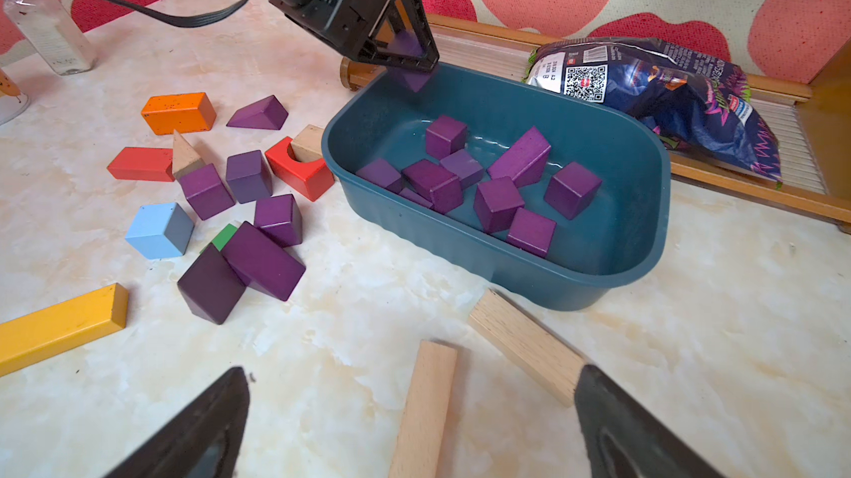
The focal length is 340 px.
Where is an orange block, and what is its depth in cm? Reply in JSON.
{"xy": [176, 112], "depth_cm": 35.6}
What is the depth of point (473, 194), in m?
0.308
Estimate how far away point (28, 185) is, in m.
0.331
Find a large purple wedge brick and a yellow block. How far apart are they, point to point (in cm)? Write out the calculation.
Large purple wedge brick: at (521, 164), depth: about 29.8 cm
Yellow block: at (39, 335), depth: about 22.5 cm
Gap across the image: about 36.4 cm
Depth gap = 29.8 - 22.5 = 7.3 cm
Total distance = sqrt(gap across the image^2 + depth gap^2) = sqrt(36.4^2 + 7.3^2) = 37.1 cm
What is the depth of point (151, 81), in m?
0.446
